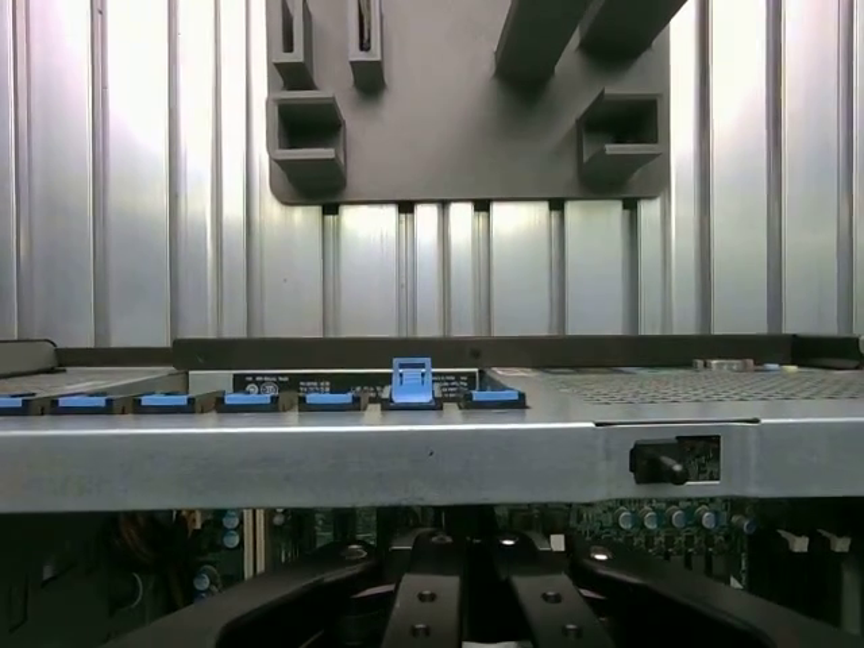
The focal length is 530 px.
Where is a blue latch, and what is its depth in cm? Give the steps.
Location: (412, 371)
Opposite edges: (392, 380), (432, 380)
Size in pixels = 432 - 392 = 40 px
Real size ≈ 1.1 cm
Distance = focal length × real size / size in pixels = 530 × 1.1 / 40 = 14.6 cm
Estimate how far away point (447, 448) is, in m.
0.11
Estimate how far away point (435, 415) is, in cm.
12.4
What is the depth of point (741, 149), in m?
0.28
